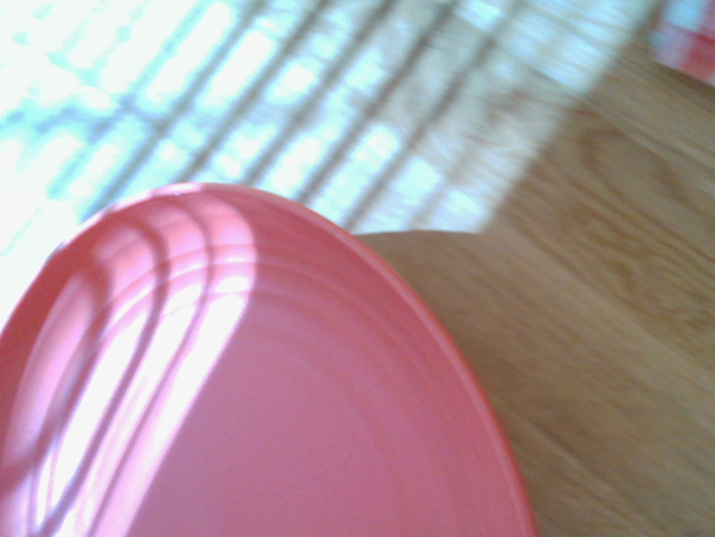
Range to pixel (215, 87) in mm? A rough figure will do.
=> roughly 253 mm
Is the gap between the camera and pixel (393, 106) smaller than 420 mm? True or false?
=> true
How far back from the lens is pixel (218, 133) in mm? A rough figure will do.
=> roughly 251 mm
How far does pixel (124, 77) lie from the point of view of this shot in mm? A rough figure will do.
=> roughly 261 mm
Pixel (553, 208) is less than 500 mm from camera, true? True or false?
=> true
